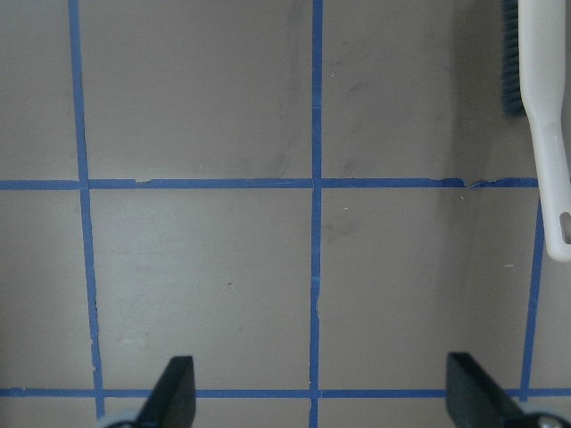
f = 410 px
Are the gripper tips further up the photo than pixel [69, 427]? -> yes
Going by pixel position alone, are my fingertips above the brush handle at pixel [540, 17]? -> no
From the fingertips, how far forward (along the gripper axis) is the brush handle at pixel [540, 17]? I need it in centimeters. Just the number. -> 21.2
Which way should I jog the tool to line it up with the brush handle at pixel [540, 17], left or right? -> right
